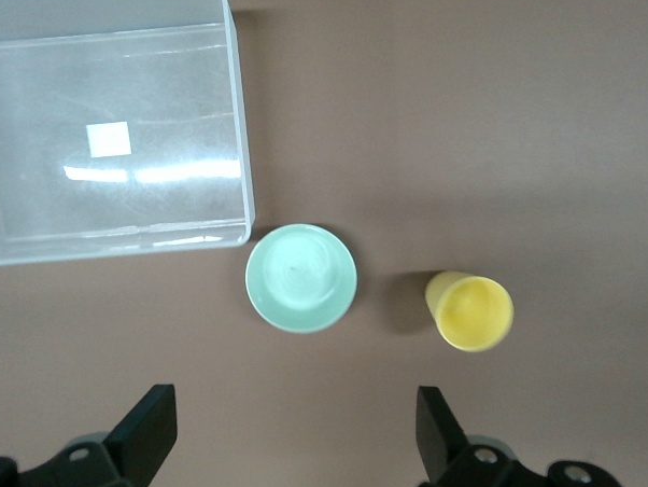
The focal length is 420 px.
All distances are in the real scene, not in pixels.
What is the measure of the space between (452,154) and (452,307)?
0.573 feet

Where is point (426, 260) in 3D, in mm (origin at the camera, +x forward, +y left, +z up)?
(494, -122, -20)

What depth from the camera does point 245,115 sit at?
1.529ft

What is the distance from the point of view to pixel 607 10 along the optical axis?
45.8 centimetres

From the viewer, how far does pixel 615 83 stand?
1.538ft

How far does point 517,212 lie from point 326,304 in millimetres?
247

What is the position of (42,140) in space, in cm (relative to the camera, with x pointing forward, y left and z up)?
(46.4, 31.5, 11.5)

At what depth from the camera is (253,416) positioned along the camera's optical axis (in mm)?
517

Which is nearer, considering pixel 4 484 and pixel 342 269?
pixel 4 484

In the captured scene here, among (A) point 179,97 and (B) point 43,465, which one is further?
(A) point 179,97

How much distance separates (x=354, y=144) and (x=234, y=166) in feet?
0.45

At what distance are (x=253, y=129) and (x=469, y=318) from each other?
1.049 ft

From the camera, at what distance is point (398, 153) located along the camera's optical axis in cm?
47.5

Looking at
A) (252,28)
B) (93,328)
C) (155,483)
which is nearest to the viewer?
(252,28)

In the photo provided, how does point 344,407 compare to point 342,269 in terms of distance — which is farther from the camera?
point 344,407

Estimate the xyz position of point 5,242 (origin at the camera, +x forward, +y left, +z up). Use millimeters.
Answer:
(475, 367, 1)

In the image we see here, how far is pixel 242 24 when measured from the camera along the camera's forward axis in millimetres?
452

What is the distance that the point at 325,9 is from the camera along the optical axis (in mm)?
452

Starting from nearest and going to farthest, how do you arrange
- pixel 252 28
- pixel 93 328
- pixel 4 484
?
pixel 4 484 < pixel 252 28 < pixel 93 328

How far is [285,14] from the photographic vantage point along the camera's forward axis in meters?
0.45

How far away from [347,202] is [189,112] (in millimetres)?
201

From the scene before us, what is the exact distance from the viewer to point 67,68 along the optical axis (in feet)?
1.49

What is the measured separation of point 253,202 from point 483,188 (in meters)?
0.26
